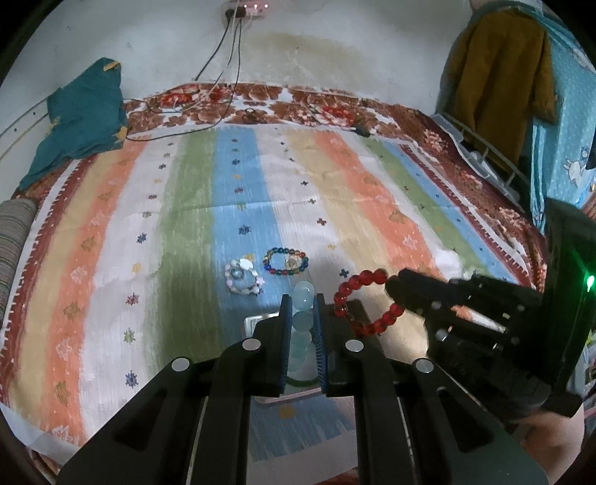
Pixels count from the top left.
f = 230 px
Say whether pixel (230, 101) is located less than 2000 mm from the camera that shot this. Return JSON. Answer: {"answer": true}
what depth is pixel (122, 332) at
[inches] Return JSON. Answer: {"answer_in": 8.7}
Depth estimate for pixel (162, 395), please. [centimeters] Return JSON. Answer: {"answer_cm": 4.9}
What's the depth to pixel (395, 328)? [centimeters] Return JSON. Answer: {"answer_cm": 30.6}
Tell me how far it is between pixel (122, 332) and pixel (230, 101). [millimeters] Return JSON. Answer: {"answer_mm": 877}
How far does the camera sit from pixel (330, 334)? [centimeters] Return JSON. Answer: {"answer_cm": 8.7}
